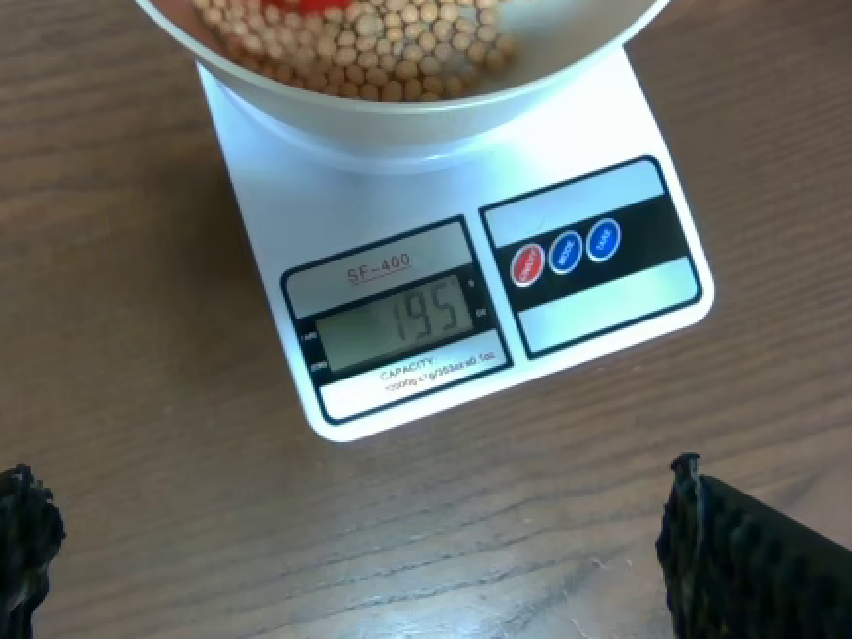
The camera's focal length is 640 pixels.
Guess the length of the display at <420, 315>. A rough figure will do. ~51 millimeters
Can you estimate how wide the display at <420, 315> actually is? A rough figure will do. ~20 millimeters
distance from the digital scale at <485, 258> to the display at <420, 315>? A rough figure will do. ~30 millimeters
